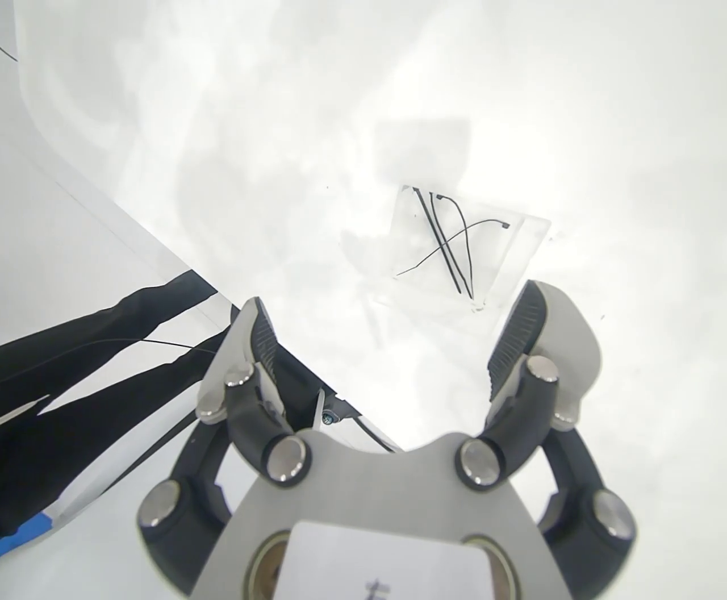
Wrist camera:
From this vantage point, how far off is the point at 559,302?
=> Estimated at 8.9cm.
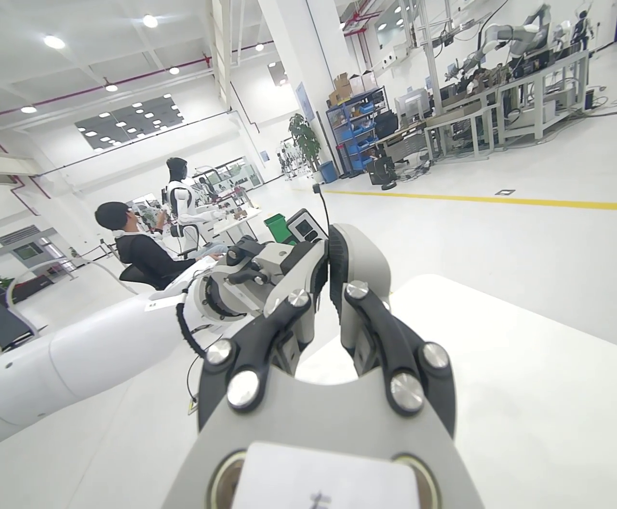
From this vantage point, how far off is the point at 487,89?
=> Estimated at 306.3cm.
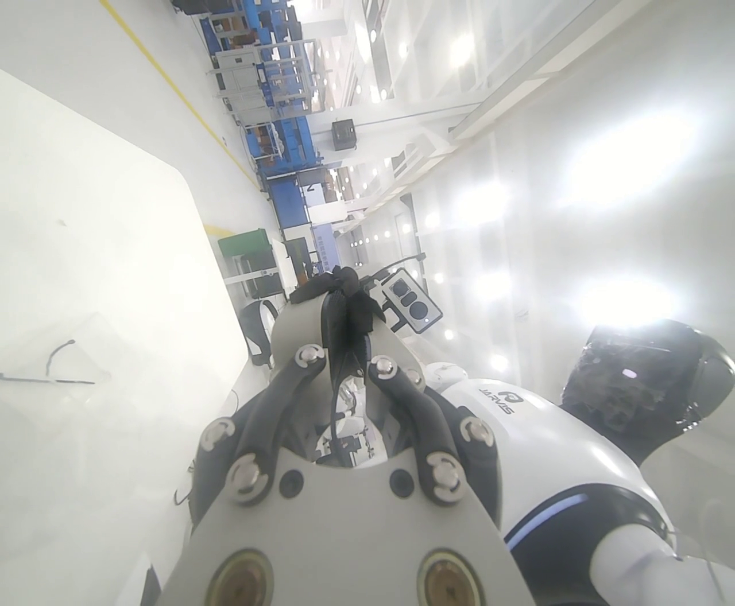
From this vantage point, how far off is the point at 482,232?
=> Estimated at 484.0cm.
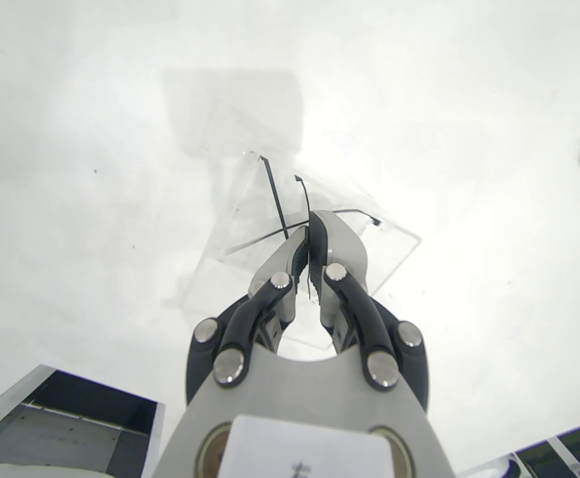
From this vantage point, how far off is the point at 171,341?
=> Estimated at 17.5cm.
